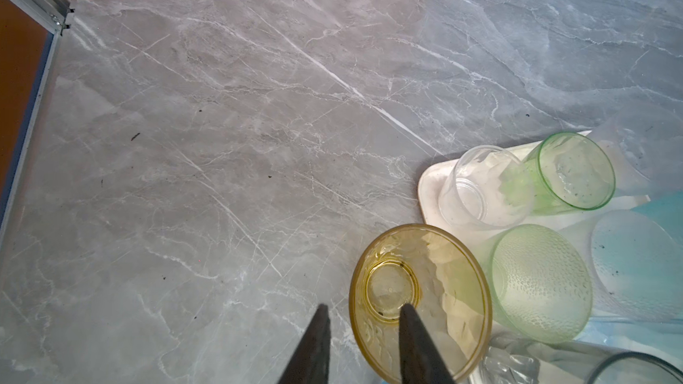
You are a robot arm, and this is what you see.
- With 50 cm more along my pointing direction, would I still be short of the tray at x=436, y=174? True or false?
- False
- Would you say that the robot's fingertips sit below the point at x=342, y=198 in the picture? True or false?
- True.
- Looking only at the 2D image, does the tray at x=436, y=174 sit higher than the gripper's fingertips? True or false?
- True.
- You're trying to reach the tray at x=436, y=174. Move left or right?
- It's right for the tray at x=436, y=174.
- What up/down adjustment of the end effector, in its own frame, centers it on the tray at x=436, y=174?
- It's 6.7 cm down.
